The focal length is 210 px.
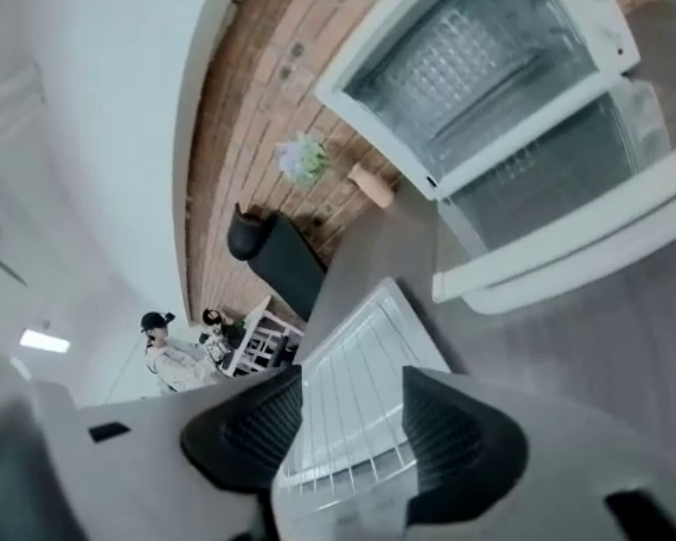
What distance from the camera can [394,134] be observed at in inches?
11.04

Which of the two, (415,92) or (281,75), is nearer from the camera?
(415,92)

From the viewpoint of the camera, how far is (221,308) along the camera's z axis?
212.6 cm

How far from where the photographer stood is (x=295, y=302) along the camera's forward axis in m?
1.037

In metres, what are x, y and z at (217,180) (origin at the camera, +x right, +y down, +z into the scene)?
(-0.519, -0.384, 0.796)

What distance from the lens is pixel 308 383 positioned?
0.381 m

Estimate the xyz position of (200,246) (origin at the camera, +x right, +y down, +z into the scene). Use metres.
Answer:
(-0.911, -0.153, 1.264)

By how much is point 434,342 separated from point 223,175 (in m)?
0.935

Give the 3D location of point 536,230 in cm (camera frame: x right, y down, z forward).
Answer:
(20.8, -4.2, 16.7)

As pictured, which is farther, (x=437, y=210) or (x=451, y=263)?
(x=437, y=210)

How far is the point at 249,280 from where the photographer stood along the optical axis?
4.565 ft

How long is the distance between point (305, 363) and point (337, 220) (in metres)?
0.552

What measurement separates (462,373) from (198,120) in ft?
3.266

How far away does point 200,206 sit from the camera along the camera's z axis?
957 millimetres

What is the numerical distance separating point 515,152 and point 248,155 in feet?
2.545

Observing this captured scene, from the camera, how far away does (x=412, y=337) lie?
0.808 ft

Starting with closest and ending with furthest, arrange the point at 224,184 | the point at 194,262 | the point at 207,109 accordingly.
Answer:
the point at 207,109
the point at 224,184
the point at 194,262

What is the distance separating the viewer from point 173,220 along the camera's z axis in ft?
2.917

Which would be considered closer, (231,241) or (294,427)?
(294,427)

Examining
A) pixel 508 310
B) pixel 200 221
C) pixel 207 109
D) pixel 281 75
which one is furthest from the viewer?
pixel 200 221

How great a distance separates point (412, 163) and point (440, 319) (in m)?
0.238

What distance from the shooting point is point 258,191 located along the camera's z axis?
79.2 centimetres

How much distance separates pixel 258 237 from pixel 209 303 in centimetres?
182.9
